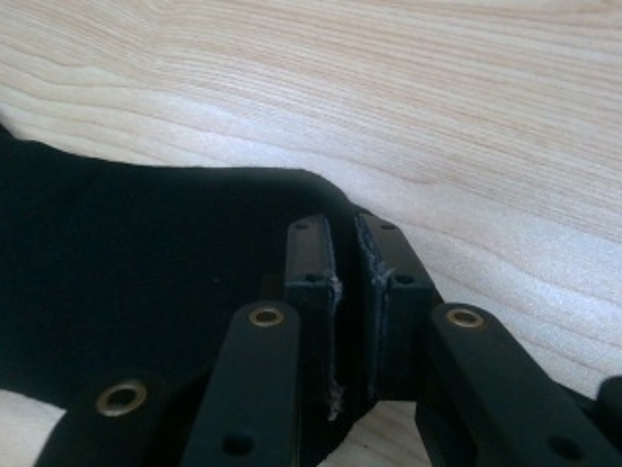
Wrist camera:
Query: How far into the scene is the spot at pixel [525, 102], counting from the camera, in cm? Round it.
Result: 15
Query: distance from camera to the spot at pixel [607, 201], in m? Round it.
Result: 0.14
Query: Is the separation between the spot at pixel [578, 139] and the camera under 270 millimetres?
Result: yes
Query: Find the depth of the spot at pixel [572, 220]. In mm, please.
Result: 134
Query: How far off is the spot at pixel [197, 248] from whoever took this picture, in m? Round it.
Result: 0.13
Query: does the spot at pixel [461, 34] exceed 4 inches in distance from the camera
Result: yes
